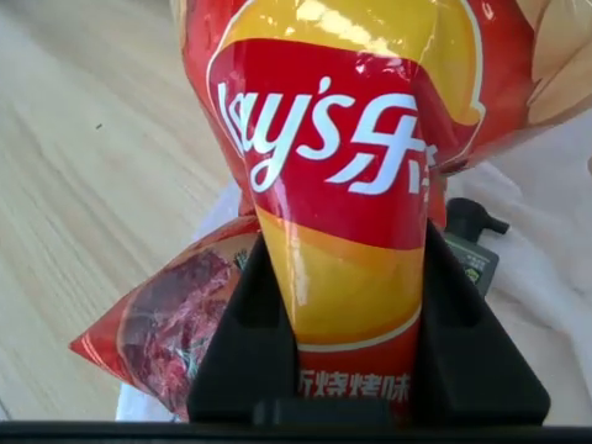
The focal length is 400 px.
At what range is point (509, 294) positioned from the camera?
0.271 m

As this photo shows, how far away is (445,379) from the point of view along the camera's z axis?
2.58 inches

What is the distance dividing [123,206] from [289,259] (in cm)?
32.4

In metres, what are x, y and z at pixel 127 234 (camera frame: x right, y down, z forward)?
(-0.141, 0.011, 0.342)

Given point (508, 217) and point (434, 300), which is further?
point (508, 217)

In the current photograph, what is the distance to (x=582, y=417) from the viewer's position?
0.230m

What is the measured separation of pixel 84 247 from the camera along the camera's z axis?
0.338 meters

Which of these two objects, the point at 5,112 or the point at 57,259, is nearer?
the point at 57,259

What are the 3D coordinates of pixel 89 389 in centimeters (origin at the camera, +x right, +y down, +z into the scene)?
(-14.0, 11.4, 27.7)

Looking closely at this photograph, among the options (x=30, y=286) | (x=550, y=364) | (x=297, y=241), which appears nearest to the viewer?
(x=297, y=241)

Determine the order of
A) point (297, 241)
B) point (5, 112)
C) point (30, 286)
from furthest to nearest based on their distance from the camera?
point (5, 112) → point (30, 286) → point (297, 241)

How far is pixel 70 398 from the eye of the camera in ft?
0.901

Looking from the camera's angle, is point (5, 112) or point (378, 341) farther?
point (5, 112)

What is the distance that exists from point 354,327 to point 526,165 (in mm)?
268

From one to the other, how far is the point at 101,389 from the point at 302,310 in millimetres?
263

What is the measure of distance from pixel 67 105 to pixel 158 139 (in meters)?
0.125

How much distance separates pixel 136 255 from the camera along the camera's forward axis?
0.330 metres

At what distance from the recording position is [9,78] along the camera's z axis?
1.548ft

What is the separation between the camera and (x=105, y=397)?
273mm

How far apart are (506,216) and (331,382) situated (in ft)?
0.857

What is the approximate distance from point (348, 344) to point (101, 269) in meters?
0.302

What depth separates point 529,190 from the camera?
282 mm

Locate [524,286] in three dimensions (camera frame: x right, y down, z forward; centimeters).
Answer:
(15.9, 4.5, 26.9)
